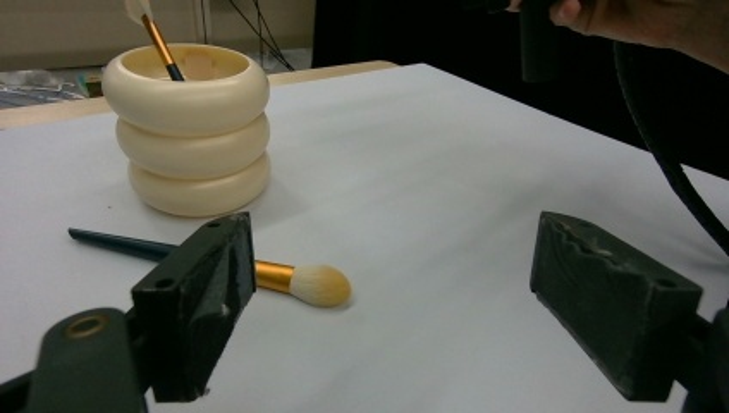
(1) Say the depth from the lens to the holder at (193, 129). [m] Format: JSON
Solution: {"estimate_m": 0.225}
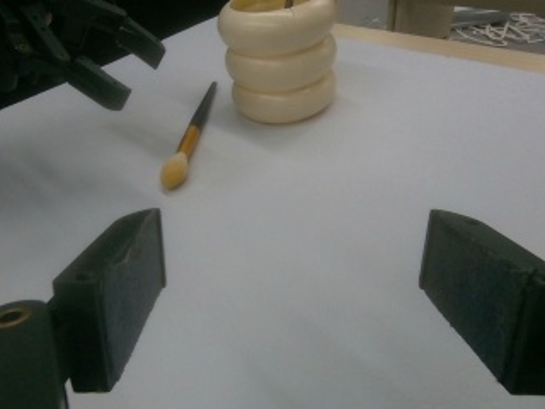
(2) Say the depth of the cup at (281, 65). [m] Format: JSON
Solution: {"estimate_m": 0.304}
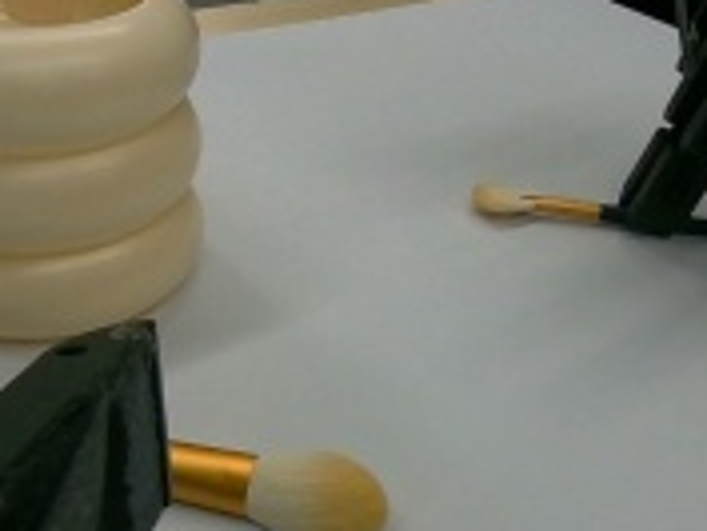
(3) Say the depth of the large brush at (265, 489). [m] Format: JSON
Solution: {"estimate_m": 0.218}
